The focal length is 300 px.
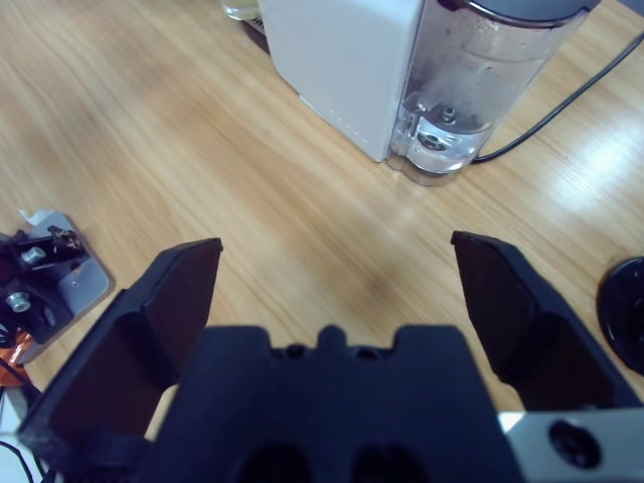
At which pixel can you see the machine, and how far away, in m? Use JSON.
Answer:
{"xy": [342, 60], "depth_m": 0.239}

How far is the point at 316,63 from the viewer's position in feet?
0.887

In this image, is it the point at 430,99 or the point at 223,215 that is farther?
the point at 223,215

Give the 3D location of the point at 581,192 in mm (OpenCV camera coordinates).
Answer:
(251, -63, 295)

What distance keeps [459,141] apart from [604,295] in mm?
189

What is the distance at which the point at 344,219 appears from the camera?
294mm

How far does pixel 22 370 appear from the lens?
0.848 ft

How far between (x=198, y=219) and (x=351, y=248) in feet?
0.510

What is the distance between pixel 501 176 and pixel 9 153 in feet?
1.797

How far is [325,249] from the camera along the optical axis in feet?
0.939

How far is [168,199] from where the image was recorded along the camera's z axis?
1.006 ft

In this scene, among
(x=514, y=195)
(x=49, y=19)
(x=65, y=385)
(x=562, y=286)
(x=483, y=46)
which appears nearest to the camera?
(x=65, y=385)

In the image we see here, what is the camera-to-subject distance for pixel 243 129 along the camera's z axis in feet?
1.078

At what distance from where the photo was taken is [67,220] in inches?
11.76

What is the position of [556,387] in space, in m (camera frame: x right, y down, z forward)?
(0.054, 0.032, 0.071)

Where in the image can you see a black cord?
(566, 103)

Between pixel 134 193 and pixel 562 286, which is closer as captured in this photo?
pixel 562 286

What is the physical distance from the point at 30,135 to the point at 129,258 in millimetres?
217

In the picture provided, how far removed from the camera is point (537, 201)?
0.294 m
